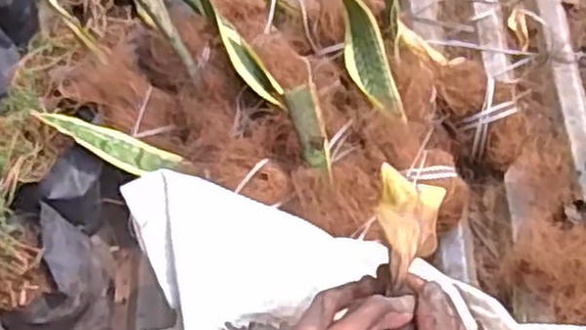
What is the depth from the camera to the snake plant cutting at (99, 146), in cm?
79.5
